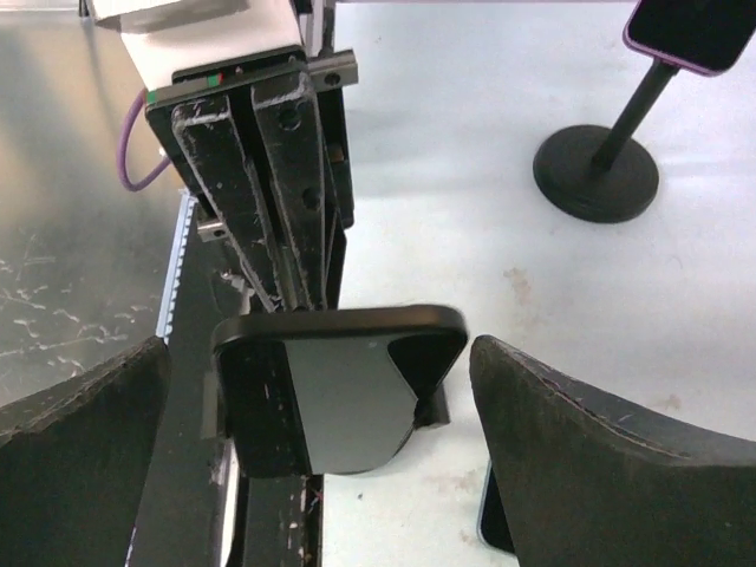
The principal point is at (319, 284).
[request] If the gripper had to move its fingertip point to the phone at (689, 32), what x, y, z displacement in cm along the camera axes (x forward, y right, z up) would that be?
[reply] (17.6, 24.0, 18.1)
